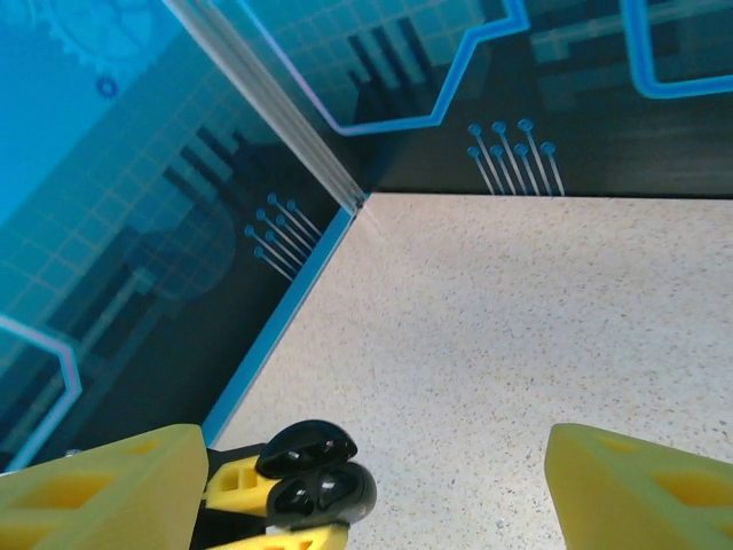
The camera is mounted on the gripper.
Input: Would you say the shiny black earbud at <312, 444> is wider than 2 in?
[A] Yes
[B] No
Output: [B] No
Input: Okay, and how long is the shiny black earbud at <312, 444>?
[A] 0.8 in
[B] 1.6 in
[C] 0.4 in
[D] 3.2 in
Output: [B] 1.6 in
